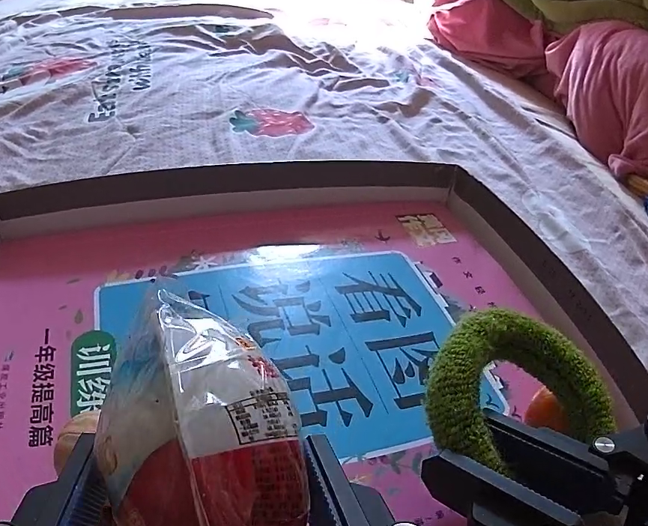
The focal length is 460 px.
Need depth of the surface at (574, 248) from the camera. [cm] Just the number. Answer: 32.1
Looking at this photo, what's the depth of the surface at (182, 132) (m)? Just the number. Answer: 0.346
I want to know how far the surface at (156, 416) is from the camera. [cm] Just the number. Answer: 8.2
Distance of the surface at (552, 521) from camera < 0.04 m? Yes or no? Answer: No.
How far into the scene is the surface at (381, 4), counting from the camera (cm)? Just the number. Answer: 110.5
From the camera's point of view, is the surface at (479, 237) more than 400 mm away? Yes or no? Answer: No.
